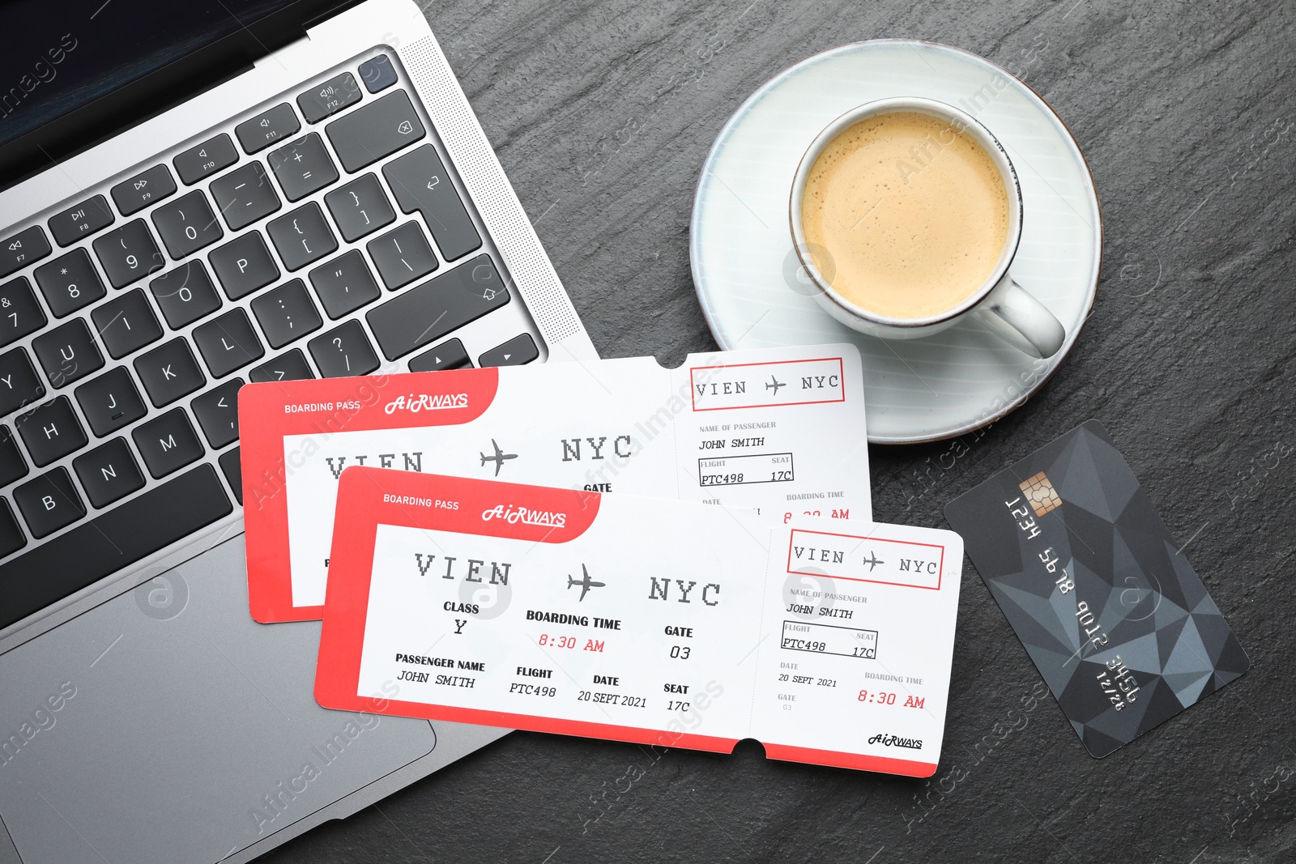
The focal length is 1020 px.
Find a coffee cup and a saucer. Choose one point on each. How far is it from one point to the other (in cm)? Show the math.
Coffee cup: pixel (915, 226), depth ≈ 27.7 cm
Saucer: pixel (783, 291), depth ≈ 29.3 cm
Gap across the image ≈ 3.7 cm
Depth gap = 29.3 − 27.7 = 1.6 cm
Straight-line distance = √(gap across the image² + depth gap²) = √(3.7² + 1.6²) = 4.0 cm
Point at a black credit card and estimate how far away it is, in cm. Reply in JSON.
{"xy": [1095, 589], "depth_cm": 29.7}
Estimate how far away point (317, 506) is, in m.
0.290
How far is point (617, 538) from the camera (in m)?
0.290
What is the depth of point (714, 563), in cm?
28.9
